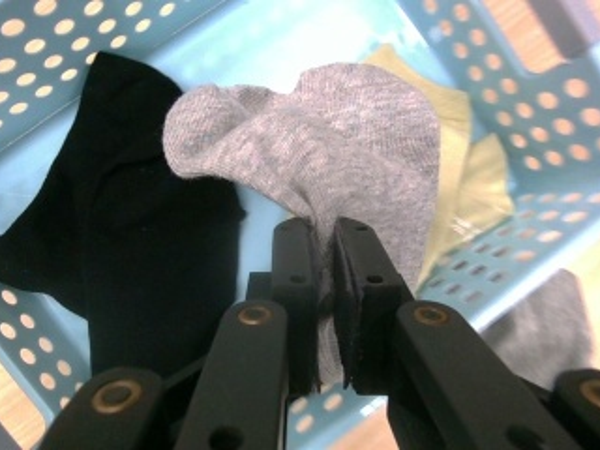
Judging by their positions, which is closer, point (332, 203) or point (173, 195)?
point (332, 203)

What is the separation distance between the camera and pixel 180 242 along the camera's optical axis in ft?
0.71

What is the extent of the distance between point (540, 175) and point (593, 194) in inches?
1.60

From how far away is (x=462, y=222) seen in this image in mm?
219

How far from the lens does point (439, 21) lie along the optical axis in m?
0.23

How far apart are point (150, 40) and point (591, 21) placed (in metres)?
0.20

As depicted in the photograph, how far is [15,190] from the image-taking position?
8.47 inches

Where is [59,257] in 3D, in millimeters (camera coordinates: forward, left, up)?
(200, 122, -17)

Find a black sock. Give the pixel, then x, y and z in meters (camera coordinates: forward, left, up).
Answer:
[126, 254], at (0.211, 0.092, -0.015)

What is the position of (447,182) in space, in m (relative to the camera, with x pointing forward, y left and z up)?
(0.222, -0.079, 0.023)

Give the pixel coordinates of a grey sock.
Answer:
[325, 141]

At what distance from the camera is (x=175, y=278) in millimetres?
219

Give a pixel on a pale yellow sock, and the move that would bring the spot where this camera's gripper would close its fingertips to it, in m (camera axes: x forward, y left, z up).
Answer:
[469,177], offset (0.121, -0.092, 0.035)

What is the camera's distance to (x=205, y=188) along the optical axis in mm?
214

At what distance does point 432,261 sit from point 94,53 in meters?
0.20

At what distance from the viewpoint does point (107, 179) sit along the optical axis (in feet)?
0.67

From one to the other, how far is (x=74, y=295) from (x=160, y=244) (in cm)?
5.1

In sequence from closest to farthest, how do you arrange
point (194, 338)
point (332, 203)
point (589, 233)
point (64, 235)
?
1. point (332, 203)
2. point (589, 233)
3. point (64, 235)
4. point (194, 338)

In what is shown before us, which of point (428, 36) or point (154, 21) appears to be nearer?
point (154, 21)

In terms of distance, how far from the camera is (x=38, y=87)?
0.19 m
